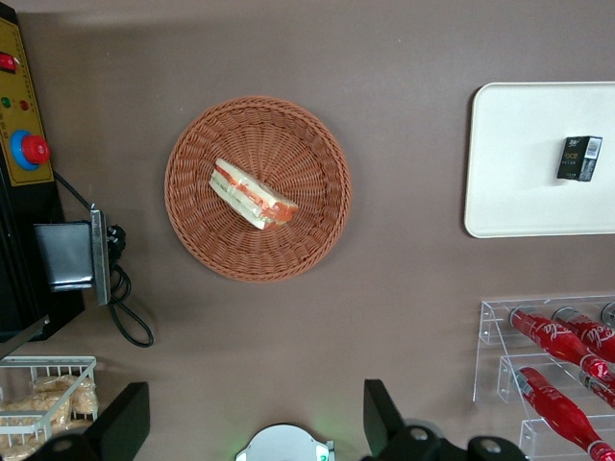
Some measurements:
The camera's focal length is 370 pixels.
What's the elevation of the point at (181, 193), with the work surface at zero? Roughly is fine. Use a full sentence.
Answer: The point at (181, 193) is 0.04 m above the work surface.
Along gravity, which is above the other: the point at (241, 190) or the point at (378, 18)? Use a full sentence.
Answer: The one that's higher is the point at (241, 190).
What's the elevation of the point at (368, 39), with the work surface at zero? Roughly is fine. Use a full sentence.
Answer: Relative to the work surface, the height of the point at (368, 39) is 0.00 m.
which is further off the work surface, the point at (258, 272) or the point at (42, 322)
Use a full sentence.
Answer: The one that's higher is the point at (42, 322).
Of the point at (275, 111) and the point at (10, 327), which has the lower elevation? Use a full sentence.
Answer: The one that's lower is the point at (275, 111).
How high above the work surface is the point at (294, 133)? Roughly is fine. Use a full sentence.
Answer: The point at (294, 133) is 0.02 m above the work surface.
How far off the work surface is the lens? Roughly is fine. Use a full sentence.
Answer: The camera is 0.65 m above the work surface.
